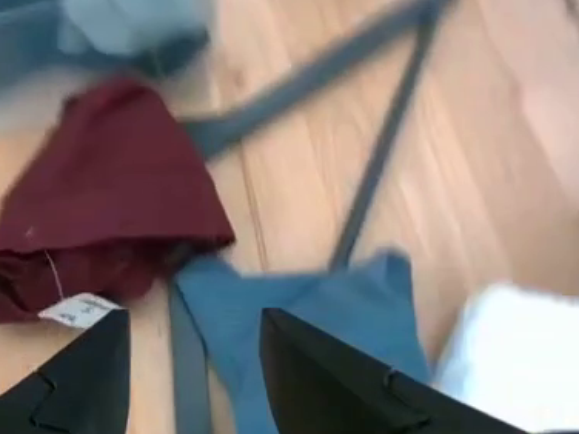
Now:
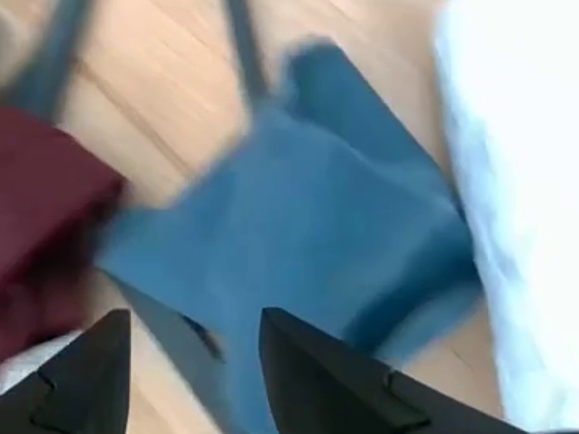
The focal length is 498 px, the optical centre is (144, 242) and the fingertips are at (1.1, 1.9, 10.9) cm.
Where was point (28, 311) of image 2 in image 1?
[118, 272]
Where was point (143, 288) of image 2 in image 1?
[197, 316]
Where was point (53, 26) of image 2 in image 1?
[239, 113]
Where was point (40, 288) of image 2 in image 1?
[135, 264]
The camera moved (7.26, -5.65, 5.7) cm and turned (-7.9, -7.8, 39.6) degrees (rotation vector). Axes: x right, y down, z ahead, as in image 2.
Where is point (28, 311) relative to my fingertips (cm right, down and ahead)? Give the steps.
Match in image 1: (118, 272)
Lens distortion: small
With the camera's turn undone = (118, 272) rotated by (7.9, 7.8, -39.6) degrees = (183, 196)
Shift in x = 183 - 28 = 155 px
Pixels from centre = 183 - 144 = 39 px
Depth = (focal length × move right - pixels from centre × move ahead) / shift = (498 × 7.26 - 39 × 5.7) / 155 = (3615.48 - 222.3) / 155 = 3393.18 / 155 = 21.9 cm
Right of the camera = (x - centre x) × depth / focal length = (28 - 144) × 21.9 / 498 = -5.1 cm
Down from the camera = (y - centre y) × depth / focal length = (311 - 242) × 21.9 / 498 = 3.0 cm
Offset = (right, down, depth) - fingertips = (-5.1, 3.0, 21.9) - (1.1, 1.9, 10.9) = (-6.2, 1.1, 11.0) cm
Between the fingers? no
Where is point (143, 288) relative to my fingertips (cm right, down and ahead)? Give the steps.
Match in image 1: (197, 316)
Lens distortion: small
With the camera's turn undone = (197, 316) rotated by (7.9, 7.8, -39.6) degrees = (274, 178)
Shift in x = 274 - 143 = 131 px
Pixels from centre = 274 - 144 = 130 px
Depth = (focal length × move right - pixels from centre × move ahead) / shift = (498 × 7.26 - 130 × 5.7) / 131 = (3615.48 - 741) / 131 = 2874.48 / 131 = 21.9 cm
Right of the camera = (x - centre x) × depth / focal length = (143 - 144) × 21.9 / 498 = 0.0 cm
Down from the camera = (y - centre y) × depth / focal length = (288 - 242) × 21.9 / 498 = 2.0 cm
Offset = (right, down, depth) - fingertips = (0.0, 2.0, 21.9) - (1.1, 1.9, 10.9) = (-1.1, 0.1, 11.0) cm
Between the fingers? no
